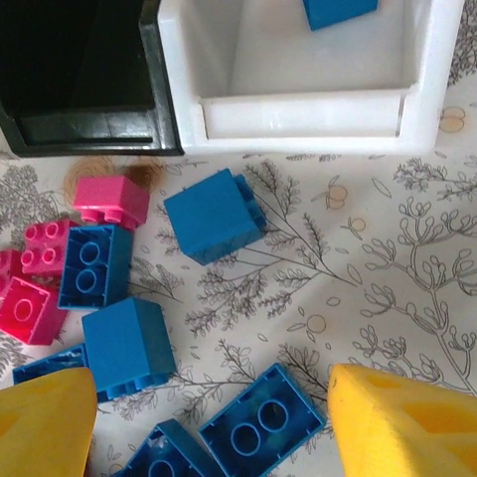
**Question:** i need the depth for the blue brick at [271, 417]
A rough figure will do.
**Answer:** 0.17 m

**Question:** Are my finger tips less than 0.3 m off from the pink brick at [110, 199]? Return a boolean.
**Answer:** true

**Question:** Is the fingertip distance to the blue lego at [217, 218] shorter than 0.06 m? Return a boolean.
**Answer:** false

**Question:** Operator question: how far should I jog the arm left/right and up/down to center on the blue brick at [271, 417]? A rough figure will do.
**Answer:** 0.03 m to the right and 0.07 m down

